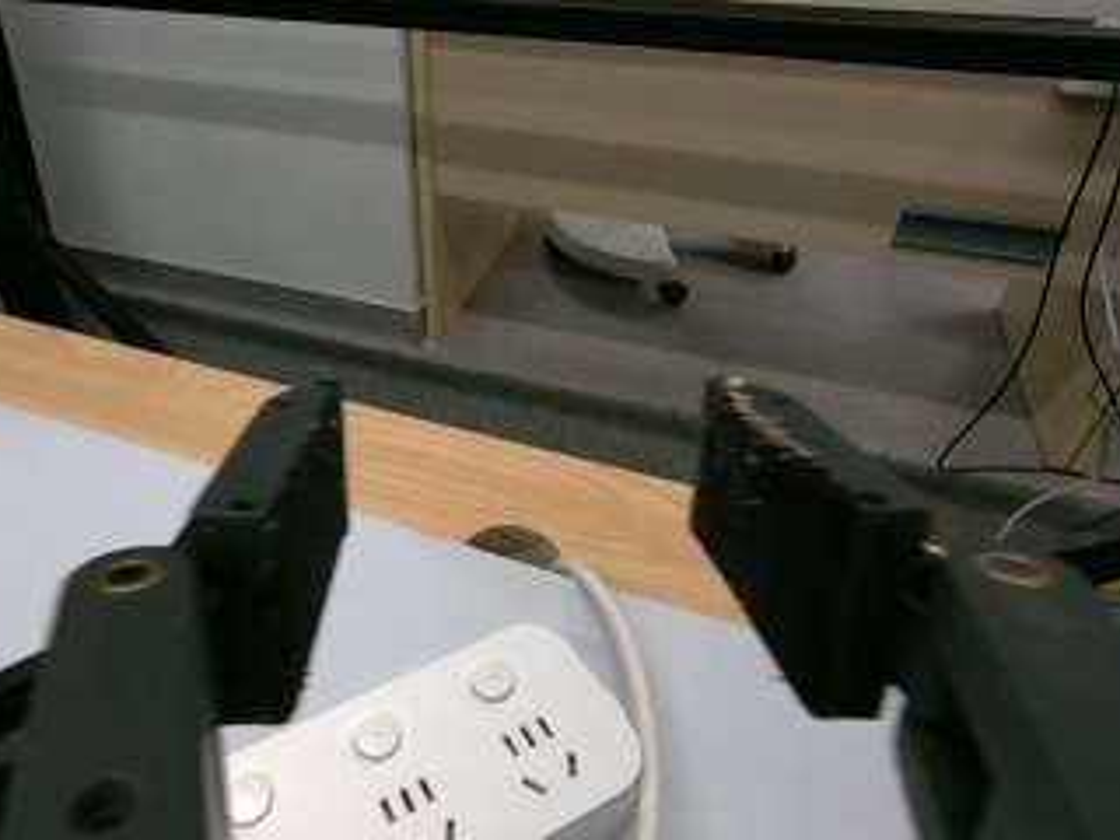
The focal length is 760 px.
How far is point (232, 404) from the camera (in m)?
0.46
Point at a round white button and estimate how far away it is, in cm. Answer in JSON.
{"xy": [376, 736], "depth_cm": 23.7}
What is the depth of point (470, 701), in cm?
24.7
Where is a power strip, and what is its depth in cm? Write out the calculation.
Pixel: (484, 747)
Edge pixels: (281, 733), (635, 733)
Size in the image = 635 − 281 = 354 px
Physical size ≈ 11.1 cm
Distance from the camera = focal length × physical size / size in the image = 760 × 11.1 / 354 = 23.8 cm
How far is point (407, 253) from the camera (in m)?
1.53
